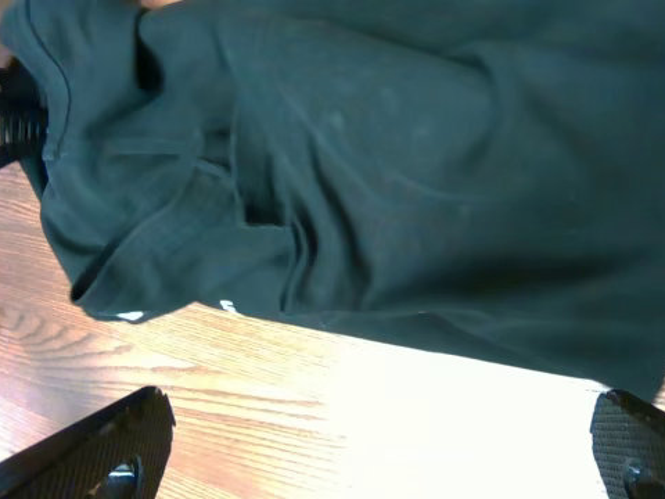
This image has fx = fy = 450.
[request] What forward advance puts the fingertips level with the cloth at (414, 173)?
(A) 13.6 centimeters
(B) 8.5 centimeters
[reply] A
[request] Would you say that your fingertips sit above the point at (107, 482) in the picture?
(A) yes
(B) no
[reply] A
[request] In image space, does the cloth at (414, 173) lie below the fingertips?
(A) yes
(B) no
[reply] B
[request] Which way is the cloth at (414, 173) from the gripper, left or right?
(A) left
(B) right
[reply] B
